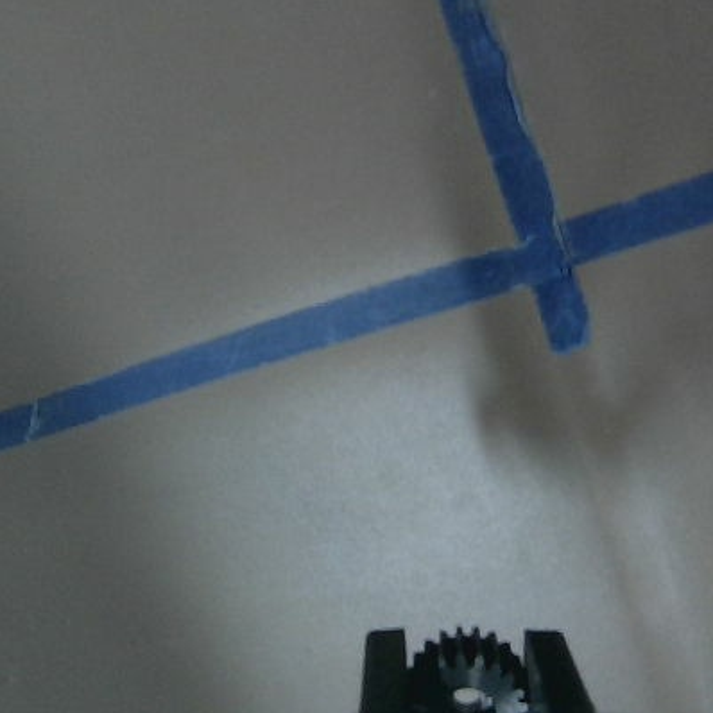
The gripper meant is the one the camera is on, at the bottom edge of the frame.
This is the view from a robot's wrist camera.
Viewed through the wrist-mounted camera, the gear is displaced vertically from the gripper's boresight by 0.8 cm up.
